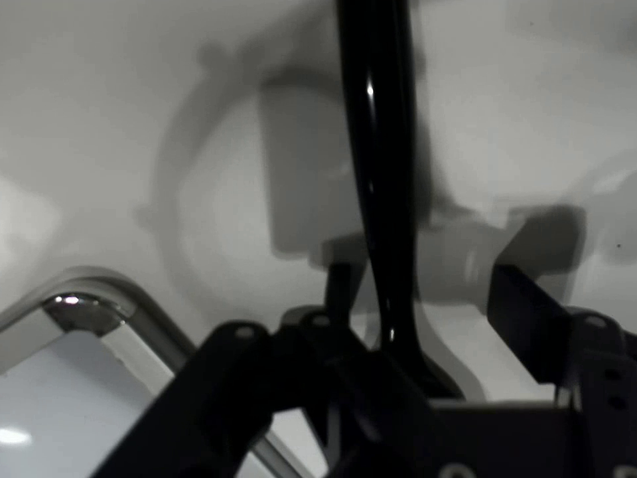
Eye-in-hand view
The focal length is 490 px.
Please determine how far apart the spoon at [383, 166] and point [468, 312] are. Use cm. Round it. roughly 7 centimetres
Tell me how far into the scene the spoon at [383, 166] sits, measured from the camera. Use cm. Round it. roughly 14 centimetres
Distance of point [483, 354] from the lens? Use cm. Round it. roughly 19 centimetres
